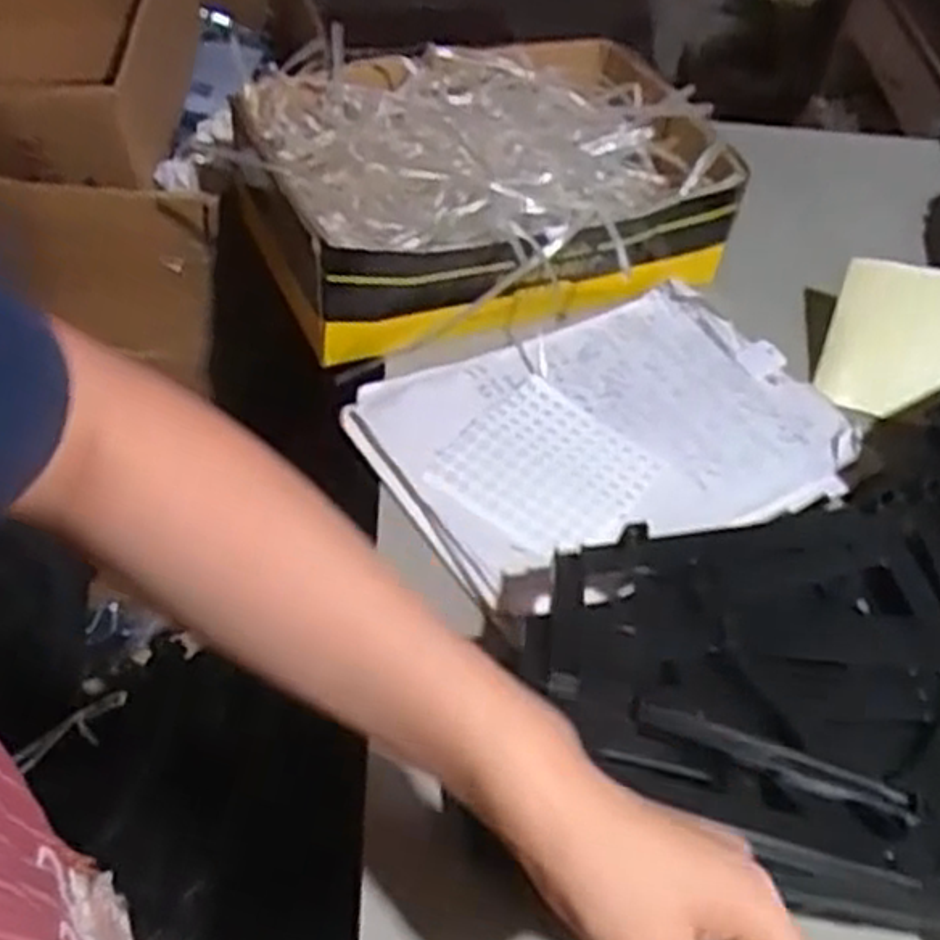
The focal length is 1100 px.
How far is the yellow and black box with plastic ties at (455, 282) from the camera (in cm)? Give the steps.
Edges: (255, 248), (720, 138)
Physical size ≈ 38.0 cm
Apparent size = sqrt((720 - 255)^2 + (248 - 138)^2) = 478 px
Distance from the camera = focal length * physical size / apparent size = 1100 * 38.0 / 478 = 87.4 cm
